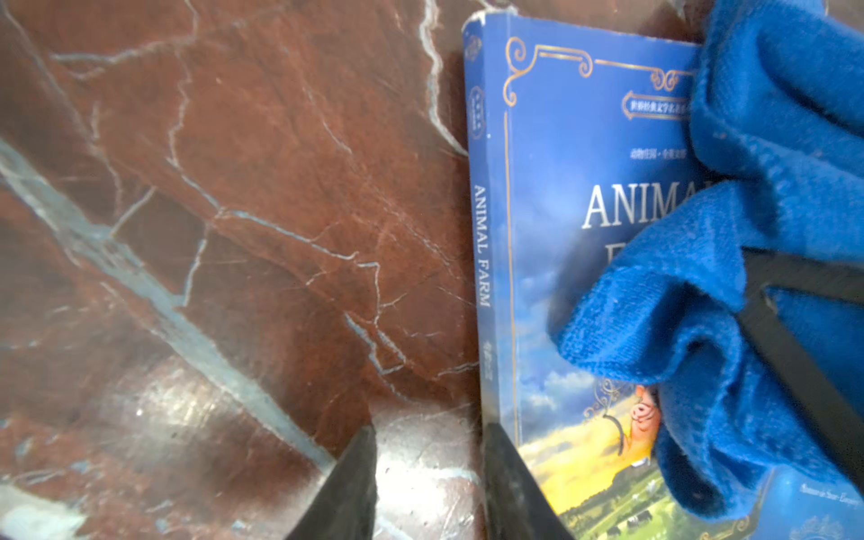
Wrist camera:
Sideways adjustment for the blue terry cloth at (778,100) in cm?
right by 11.7
After going 3 cm forward, am I still short of the blue terry cloth? True or false?
true
Required end-effector translation to the book in cm?
right by 5.0, then up by 7.2, then forward by 3.8
